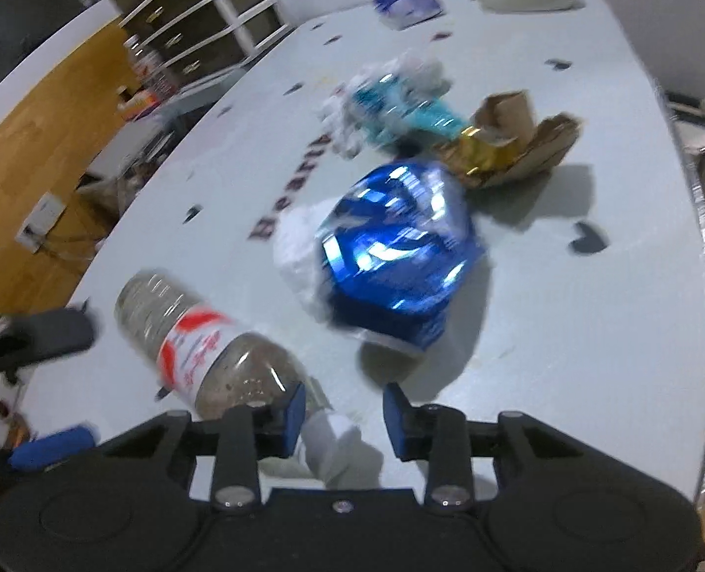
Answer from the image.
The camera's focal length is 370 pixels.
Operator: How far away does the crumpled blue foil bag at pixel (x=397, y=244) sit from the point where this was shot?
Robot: 17.4 centimetres
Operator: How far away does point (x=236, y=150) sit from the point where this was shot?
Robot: 43.8 centimetres
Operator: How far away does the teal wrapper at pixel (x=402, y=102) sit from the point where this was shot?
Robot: 26.3 centimetres
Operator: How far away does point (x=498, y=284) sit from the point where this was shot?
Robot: 20.7 centimetres
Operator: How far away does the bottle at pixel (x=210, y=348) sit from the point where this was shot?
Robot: 17.5 centimetres
